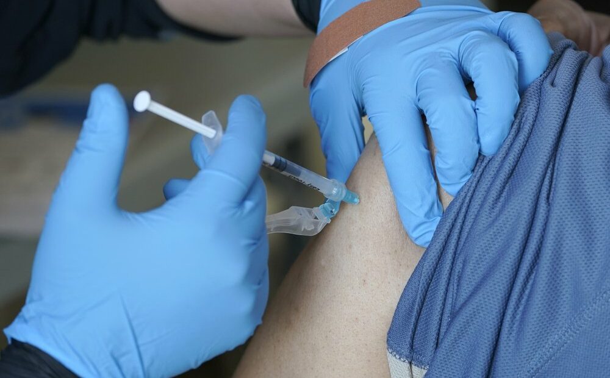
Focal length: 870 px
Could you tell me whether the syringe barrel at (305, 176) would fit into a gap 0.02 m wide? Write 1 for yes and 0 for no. 1
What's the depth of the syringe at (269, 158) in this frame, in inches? ~16.9 in
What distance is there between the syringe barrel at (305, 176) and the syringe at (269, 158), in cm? ~2.1 cm
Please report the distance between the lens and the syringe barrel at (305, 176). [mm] ~435 mm
